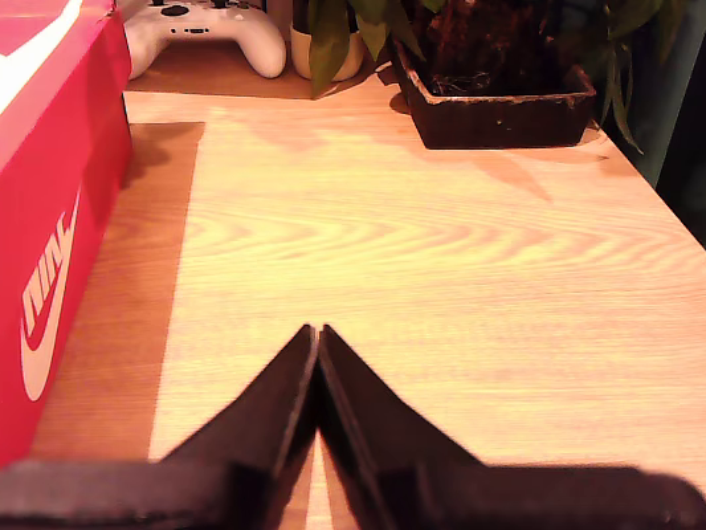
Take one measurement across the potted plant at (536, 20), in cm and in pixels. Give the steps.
True size ~ 25.7 cm
Endpoints: (309, 20), (678, 20)
Size in pixels = 678 - 309 = 369 px
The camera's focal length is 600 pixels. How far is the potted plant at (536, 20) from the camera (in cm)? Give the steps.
Distance = focal length * true size / size in pixels = 600 * 25.7 / 369 = 41.8 cm
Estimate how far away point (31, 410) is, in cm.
24.8
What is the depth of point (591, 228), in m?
0.368
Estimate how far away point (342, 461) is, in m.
0.098
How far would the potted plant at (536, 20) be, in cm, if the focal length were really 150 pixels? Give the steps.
Distance = focal length * true size / size in pixels = 150 * 25.7 / 369 = 10.4 cm
